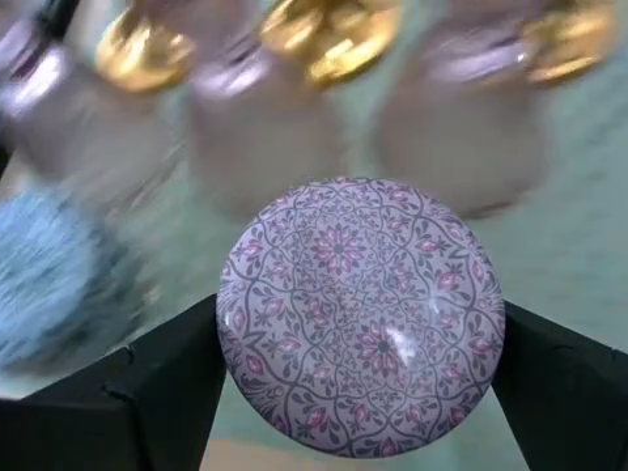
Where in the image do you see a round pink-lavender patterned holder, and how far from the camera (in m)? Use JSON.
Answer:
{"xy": [360, 332], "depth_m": 0.082}

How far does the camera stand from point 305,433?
7.8cm

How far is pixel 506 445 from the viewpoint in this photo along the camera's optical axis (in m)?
0.126

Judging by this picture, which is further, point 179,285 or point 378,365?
point 179,285

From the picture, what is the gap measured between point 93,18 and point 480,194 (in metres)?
0.489

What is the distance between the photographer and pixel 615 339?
0.432 ft

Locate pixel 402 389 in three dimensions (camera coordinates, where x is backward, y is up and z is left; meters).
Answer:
(-0.078, -0.029, -0.016)

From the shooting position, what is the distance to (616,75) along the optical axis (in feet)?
0.568

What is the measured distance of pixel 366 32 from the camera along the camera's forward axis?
200 millimetres

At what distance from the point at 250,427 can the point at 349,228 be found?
0.090 metres

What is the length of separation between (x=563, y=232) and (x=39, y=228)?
181 millimetres

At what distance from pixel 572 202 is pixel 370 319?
11.3 centimetres

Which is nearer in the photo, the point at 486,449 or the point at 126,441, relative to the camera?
the point at 126,441

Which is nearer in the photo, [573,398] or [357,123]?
[573,398]

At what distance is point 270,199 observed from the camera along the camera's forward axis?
169 mm

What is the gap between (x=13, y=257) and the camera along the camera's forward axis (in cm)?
13.8

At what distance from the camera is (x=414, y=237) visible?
8.9 centimetres

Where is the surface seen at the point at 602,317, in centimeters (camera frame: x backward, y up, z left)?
(-13.5, -2.6, -9.3)
